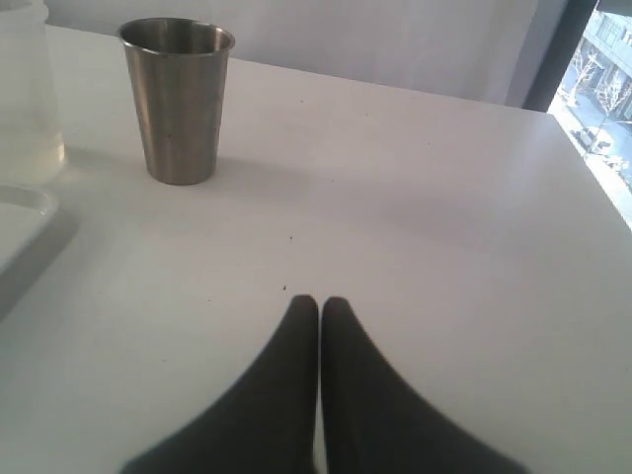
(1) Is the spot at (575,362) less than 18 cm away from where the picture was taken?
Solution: no
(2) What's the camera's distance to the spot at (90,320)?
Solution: 30.9 cm
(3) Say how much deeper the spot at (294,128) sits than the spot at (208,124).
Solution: 15.9 cm
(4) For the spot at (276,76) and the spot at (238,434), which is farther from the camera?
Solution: the spot at (276,76)
